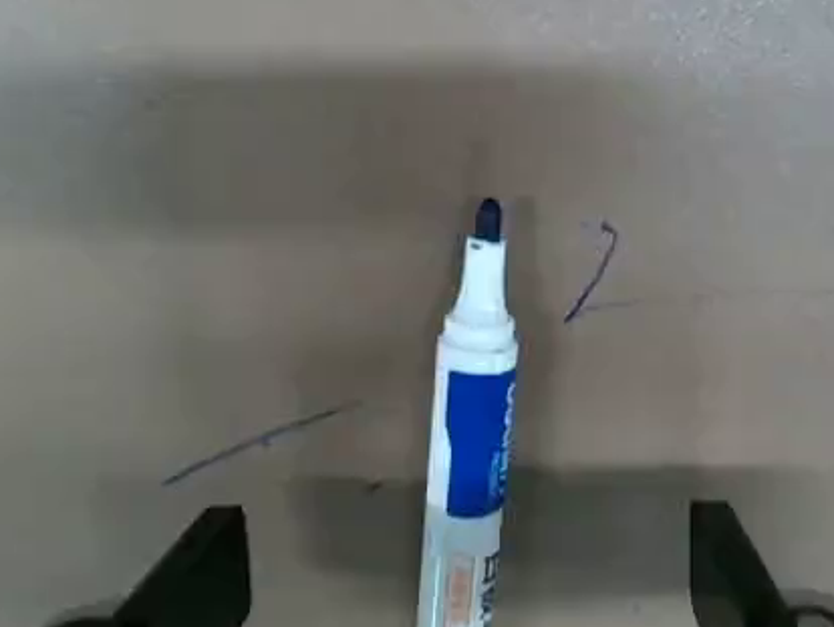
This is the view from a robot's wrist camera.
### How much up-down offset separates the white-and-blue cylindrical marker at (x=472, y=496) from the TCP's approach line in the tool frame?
Up 0.3 inches

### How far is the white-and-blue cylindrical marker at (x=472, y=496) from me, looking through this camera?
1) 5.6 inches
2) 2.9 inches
1)

